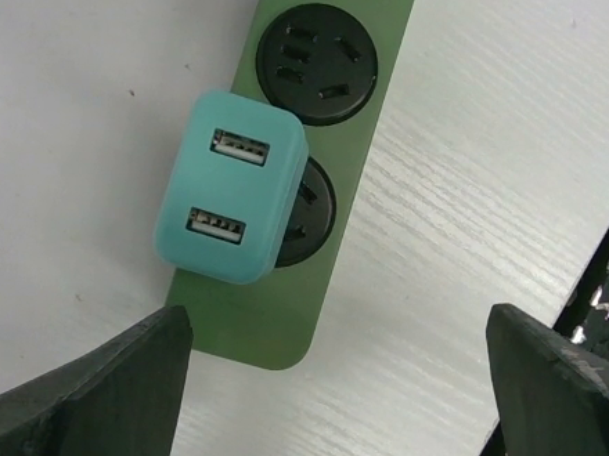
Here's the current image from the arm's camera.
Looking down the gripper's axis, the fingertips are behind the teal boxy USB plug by 0.016 m.
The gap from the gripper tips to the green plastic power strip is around 0.038 m.
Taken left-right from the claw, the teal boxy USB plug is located 0.021 m to the left.
